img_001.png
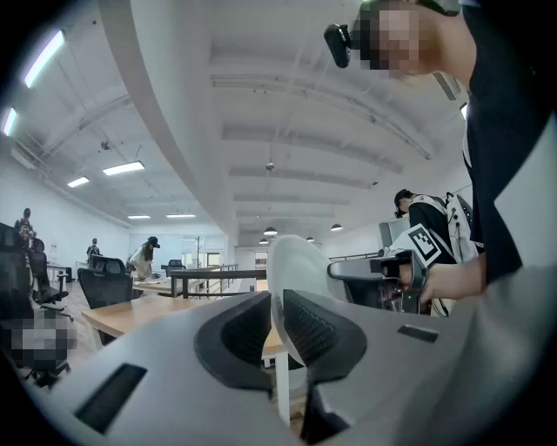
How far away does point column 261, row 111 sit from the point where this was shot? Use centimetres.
217

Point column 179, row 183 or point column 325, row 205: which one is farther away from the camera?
point column 325, row 205

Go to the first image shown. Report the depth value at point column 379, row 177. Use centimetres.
456

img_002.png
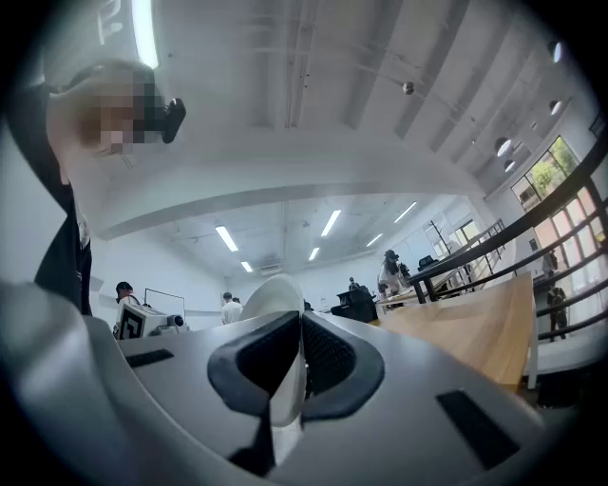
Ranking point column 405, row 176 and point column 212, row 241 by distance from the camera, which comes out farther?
point column 212, row 241

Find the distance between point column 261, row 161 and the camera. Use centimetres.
156

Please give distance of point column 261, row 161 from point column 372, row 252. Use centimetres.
771

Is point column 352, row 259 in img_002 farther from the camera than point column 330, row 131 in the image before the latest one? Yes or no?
yes

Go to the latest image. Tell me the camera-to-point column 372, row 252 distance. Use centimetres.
759

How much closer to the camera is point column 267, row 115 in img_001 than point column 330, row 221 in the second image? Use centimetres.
156

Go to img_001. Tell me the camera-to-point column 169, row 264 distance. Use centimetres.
271

